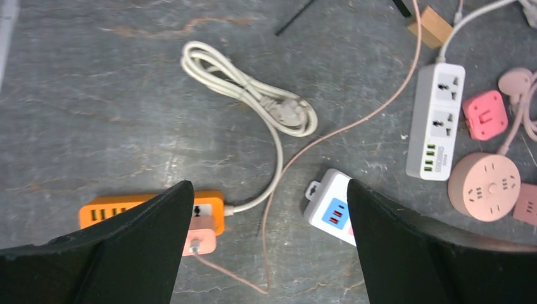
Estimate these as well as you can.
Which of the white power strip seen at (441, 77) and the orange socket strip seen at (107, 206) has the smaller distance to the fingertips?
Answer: The orange socket strip.
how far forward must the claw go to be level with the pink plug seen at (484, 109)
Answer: 21.8 cm.
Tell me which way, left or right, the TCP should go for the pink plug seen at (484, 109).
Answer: Right.
